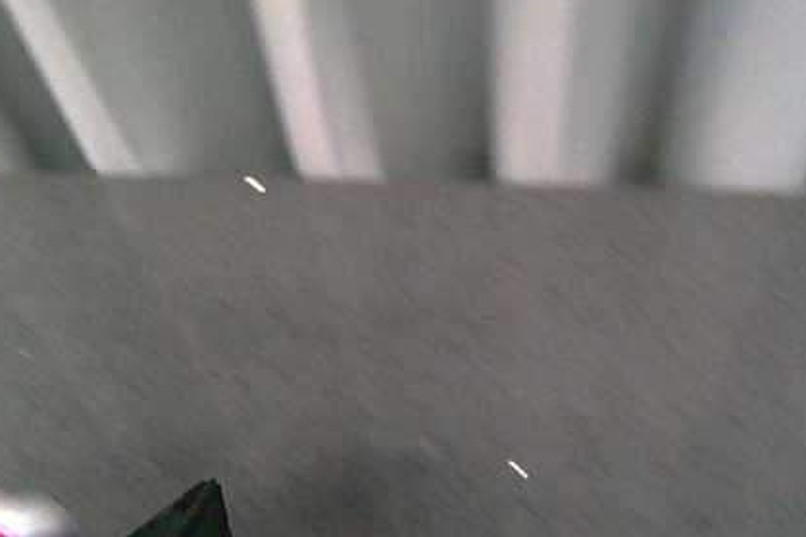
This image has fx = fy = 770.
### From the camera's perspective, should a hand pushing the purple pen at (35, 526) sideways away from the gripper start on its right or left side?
right

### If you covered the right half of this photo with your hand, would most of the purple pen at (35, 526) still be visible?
yes

